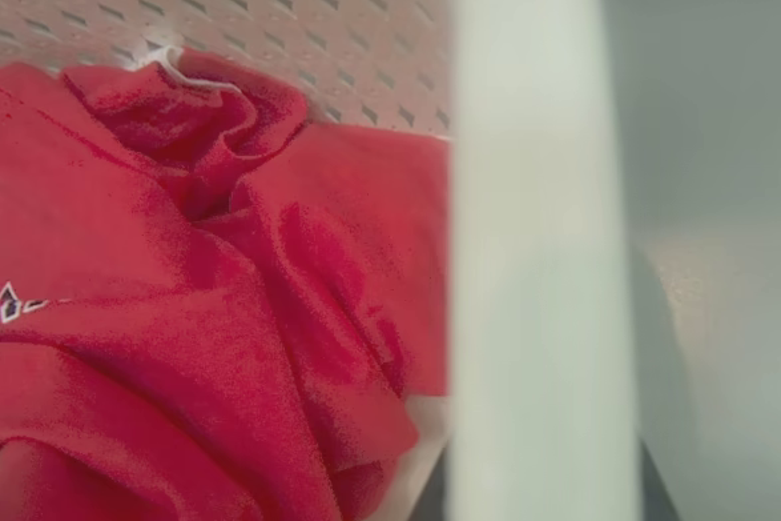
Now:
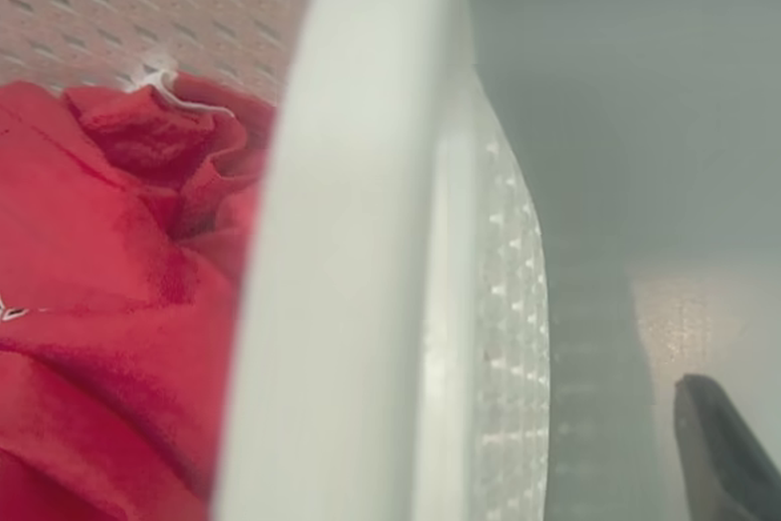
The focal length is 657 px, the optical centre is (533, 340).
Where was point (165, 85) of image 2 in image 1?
[171, 62]
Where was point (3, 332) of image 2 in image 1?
[24, 324]
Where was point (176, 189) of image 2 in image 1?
[188, 170]
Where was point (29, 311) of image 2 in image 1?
[50, 301]
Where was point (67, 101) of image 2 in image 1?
[66, 82]
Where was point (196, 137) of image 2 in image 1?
[205, 115]
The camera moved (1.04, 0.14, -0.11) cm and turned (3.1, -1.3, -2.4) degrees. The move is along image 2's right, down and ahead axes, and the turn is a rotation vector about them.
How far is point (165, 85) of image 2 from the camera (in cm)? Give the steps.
Same point in image 1: (171, 62)
Lens distortion: small
Without the rotation = (171, 62) rotated by (-3.1, 1.3, 2.4) degrees = (208, 92)
Disparity in x = 208 − 165 = 43 px
Pixels from centre = 208 − 533 = -325 px
Depth = (focal length × move right − pixels from centre × move ahead) / disparity = (657 × 1.04 − (-325) × (-0.11)) / 43 = (683.28 − 35.75) / 43 = 647.53 / 43 = 15.1 cm
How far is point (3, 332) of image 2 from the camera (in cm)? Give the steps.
Same point in image 1: (24, 324)
Lens distortion: too large to triangulate
Depth by eye ≈ 13.0 cm
